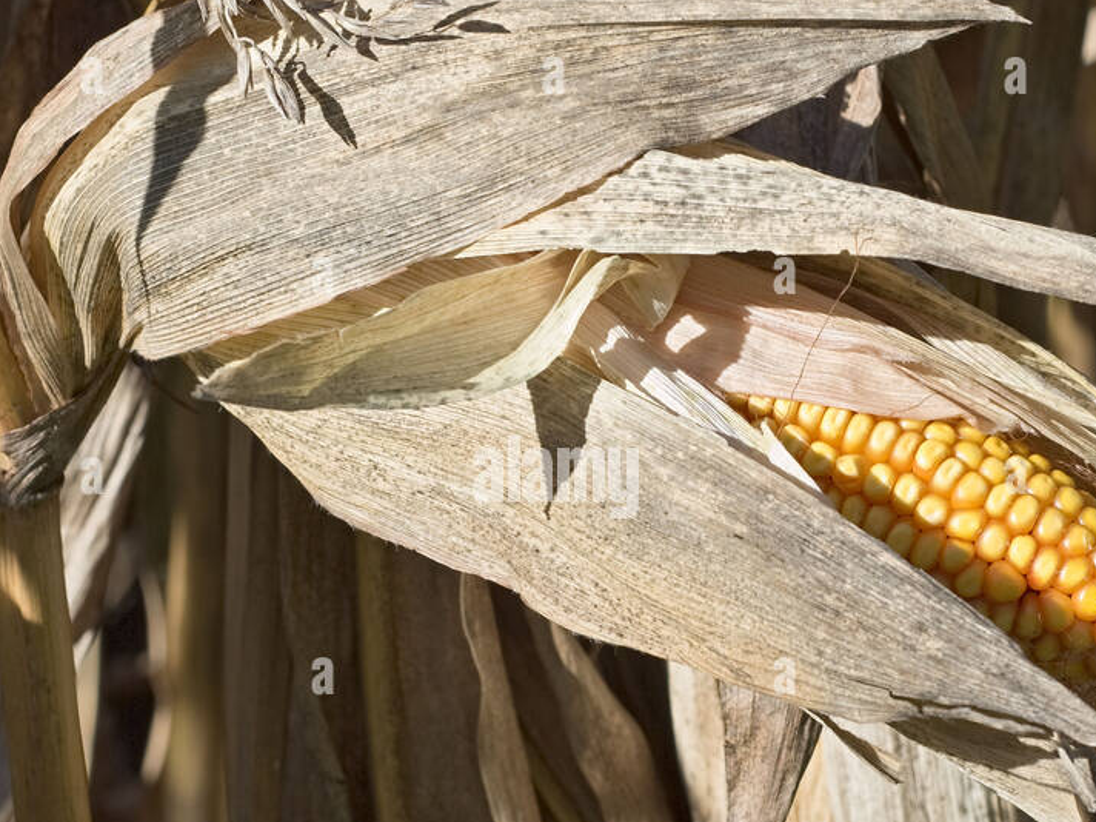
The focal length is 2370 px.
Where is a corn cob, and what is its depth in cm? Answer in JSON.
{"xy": [987, 528], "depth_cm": 39.4}
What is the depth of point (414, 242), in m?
0.396
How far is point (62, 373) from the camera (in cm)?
44.0
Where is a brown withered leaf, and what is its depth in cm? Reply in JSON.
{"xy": [434, 151], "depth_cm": 39.8}
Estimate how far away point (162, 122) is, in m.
0.414
